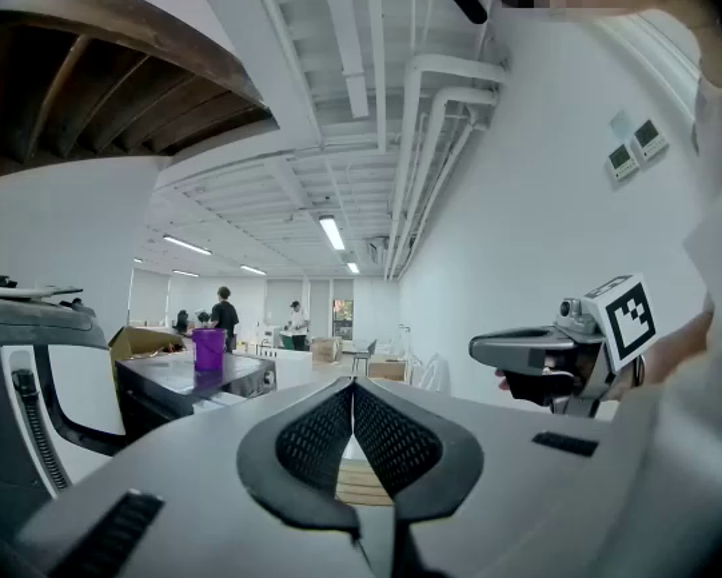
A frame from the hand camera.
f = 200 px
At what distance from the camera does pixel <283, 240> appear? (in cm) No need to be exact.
roughly 402 cm
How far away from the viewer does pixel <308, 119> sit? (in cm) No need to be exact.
roughly 106 cm
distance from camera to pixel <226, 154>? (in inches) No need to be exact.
roughly 50 in
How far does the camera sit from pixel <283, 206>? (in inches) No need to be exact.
roughly 106 in
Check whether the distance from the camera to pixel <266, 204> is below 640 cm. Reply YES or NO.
YES
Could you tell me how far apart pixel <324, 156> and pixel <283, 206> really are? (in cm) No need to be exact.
roughly 159 cm
